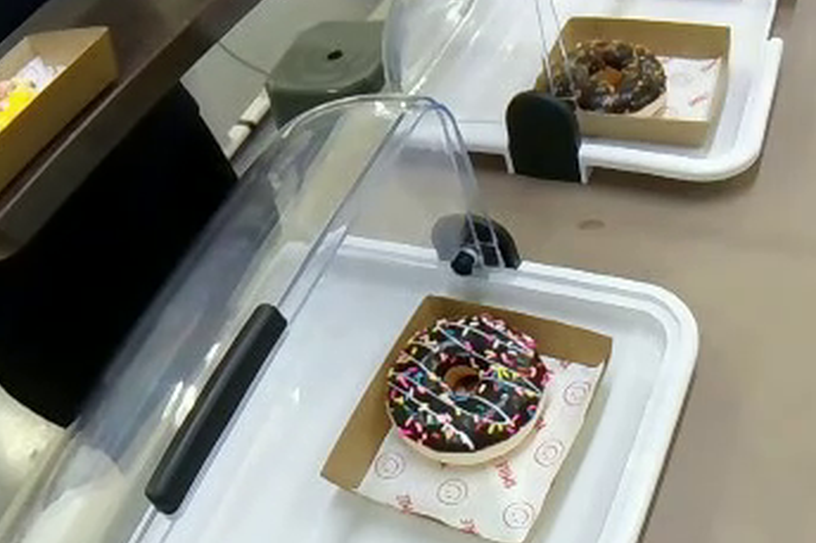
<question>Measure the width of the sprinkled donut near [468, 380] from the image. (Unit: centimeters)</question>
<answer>9.1cm</answer>
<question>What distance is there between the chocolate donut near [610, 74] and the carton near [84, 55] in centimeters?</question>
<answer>39.6cm</answer>
